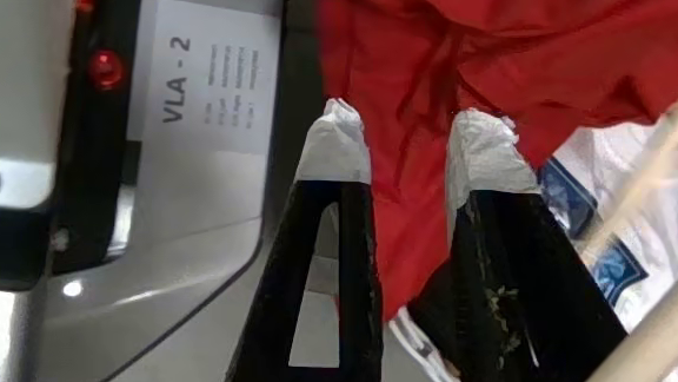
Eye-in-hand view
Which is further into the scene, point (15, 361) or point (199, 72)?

point (199, 72)

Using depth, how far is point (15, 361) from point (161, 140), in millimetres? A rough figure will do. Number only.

244

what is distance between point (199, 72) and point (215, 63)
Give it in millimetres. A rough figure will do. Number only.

13

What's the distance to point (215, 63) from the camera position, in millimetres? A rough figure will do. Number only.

529

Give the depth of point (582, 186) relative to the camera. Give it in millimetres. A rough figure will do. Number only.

494

